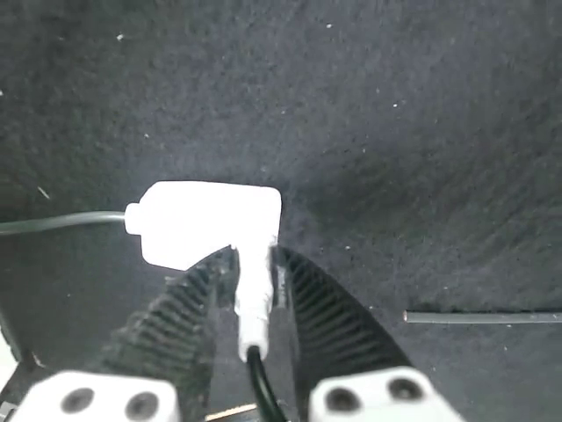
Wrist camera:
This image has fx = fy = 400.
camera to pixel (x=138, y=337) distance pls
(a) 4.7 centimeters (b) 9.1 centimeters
(b)
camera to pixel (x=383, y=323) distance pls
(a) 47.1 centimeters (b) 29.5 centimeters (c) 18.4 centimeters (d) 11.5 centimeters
(c)
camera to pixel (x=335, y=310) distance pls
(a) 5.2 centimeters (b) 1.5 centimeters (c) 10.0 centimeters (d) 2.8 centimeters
(c)
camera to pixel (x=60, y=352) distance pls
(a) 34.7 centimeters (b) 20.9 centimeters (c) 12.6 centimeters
(b)
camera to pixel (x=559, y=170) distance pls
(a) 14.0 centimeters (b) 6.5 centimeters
(a)
